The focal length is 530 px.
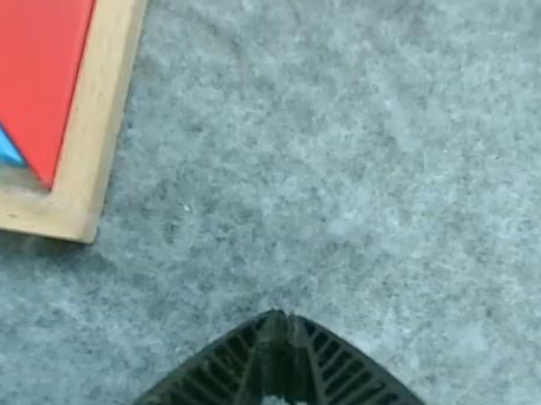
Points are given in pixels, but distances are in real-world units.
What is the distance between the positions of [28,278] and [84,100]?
1.76 inches

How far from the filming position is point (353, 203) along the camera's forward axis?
5.39 inches

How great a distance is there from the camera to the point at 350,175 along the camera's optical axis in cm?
13.8

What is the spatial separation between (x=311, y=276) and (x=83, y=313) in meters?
0.056

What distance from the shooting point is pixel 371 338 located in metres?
0.132

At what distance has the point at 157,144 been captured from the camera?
0.140m

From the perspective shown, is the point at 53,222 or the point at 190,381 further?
the point at 53,222

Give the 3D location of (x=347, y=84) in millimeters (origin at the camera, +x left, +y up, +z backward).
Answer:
(-21, 32, -143)

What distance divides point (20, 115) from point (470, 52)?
116 millimetres

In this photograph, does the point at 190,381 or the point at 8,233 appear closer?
the point at 190,381

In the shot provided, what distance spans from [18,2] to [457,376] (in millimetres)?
142

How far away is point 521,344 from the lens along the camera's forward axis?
13.1 cm

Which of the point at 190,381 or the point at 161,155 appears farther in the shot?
the point at 161,155

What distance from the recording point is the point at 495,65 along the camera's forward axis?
5.67 inches

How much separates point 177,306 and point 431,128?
0.081 meters

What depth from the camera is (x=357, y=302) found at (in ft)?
0.436

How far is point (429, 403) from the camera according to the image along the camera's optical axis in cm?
12.9

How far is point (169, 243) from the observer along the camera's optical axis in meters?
0.135

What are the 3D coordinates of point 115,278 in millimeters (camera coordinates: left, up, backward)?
(38, -19, -134)

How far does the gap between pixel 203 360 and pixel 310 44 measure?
8.7 cm

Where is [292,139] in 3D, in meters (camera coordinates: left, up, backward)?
(-0.006, 0.016, -0.140)
